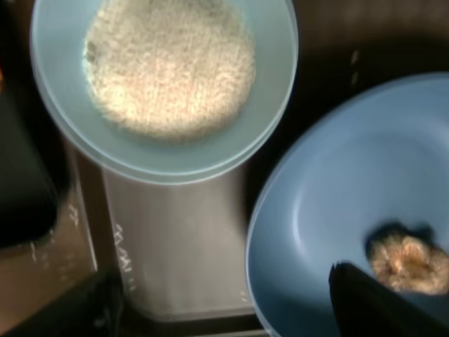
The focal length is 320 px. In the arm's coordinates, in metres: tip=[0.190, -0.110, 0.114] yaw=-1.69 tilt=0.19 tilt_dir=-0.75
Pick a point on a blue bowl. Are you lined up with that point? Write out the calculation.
Blue bowl: at (418, 157)
Spot straight below the gripper: (205, 163)
Offset right in the image ≈ 0.151 m
Offset up in the image ≈ 0.002 m
Image right, in the arm's axes = (cos(yaw), sin(yaw)) = (cos(-1.69), sin(-1.69)) = (-0.119, -0.993)
Image up, in the arm's axes = (-sin(yaw), cos(yaw)) = (0.993, -0.119)
Move = offset right × image right + offset up × image up = 0.151 × (-0.119, -0.993) + 0.002 × (0.993, -0.119) = (-0.016, -0.150) m
New position = tip + move = (0.190, -0.110) + (-0.016, -0.150) = (0.174, -0.260) m
Length of the move = √((-0.016)² + (-0.150)²) = 0.151 m
Lined up (within 0.02 m)? 0.151 ≥ 0.02, so no
